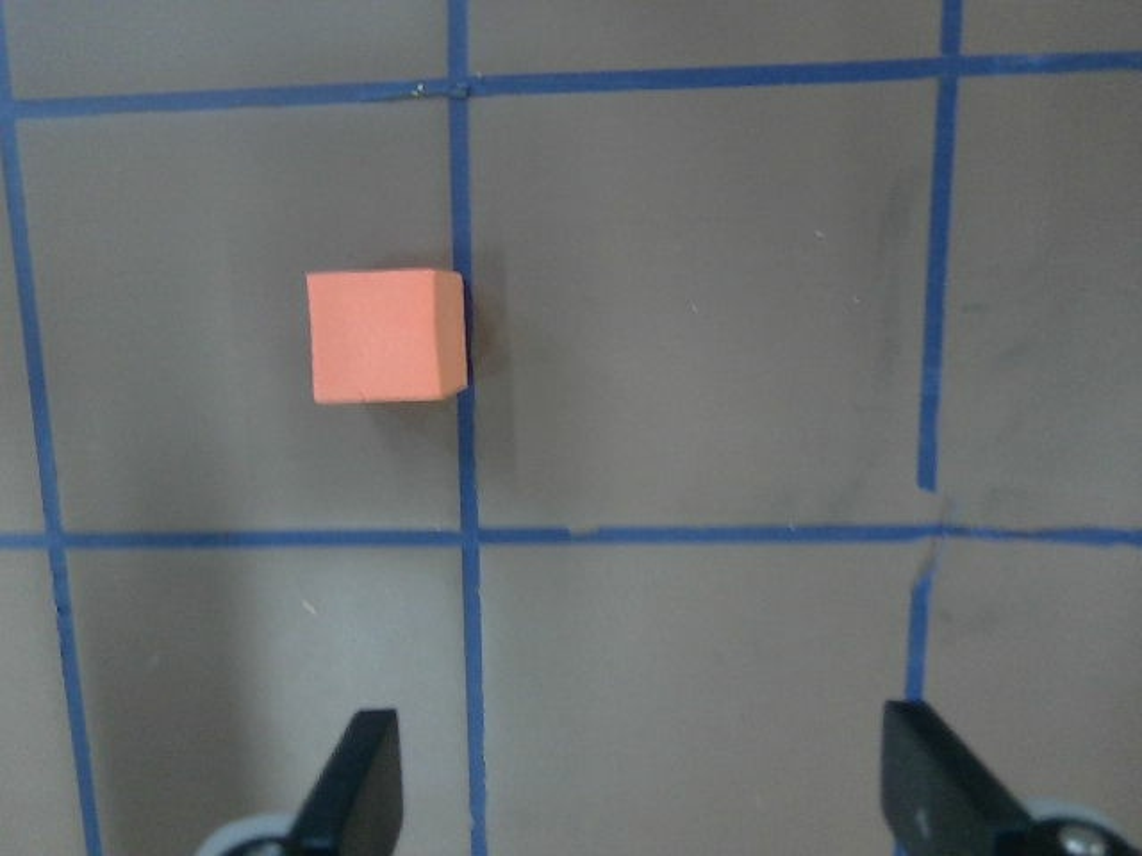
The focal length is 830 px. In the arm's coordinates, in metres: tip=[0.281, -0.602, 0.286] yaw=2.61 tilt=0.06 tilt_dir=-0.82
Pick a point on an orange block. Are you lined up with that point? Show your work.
Orange block: pixel (386, 329)
Spot straight below the gripper: (631, 493)
Error right in the image: about -0.110 m
Error up in the image: about 0.088 m
Image right, in the arm's axes = (cos(yaw), sin(yaw)) = (cos(2.61), sin(2.61)) = (-0.862, 0.507)
Image up, in the arm's axes = (-sin(yaw), cos(yaw)) = (-0.507, -0.862)
Move = error right * image right + error up * image up = -0.110 * (-0.862, 0.507) + 0.088 * (-0.507, -0.862) = (0.050, -0.132) m
New position = tip + move = (0.281, -0.602) + (0.050, -0.132) = (0.331, -0.734) m
Length of the move = sqrt(0.050^2 + (-0.132)^2) = 0.141 m
Lined up (within 0.02 m)? 0.141 >= 0.02, so no
